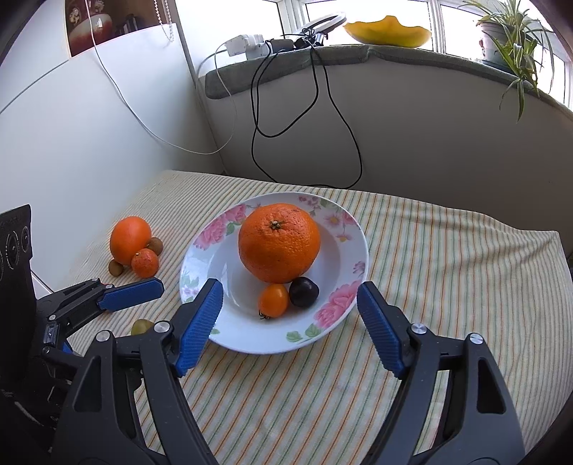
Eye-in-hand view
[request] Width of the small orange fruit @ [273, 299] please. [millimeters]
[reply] 26 millimeters
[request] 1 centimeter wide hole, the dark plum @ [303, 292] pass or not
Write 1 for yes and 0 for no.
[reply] 0
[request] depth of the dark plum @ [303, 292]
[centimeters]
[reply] 17.1 centimeters
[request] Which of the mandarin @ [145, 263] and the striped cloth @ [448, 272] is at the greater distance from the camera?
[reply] the mandarin
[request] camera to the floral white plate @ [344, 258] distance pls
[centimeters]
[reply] 19.0 centimeters
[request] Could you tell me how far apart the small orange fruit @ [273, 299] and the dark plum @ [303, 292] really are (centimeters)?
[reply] 2.5 centimeters
